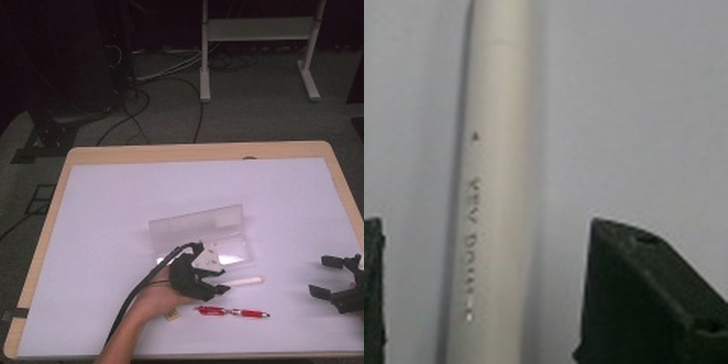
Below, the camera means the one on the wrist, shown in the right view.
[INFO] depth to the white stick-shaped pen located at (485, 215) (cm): 12.4
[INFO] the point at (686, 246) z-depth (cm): 13.6
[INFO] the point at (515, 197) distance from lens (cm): 12.9
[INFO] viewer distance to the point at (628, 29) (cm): 16.3
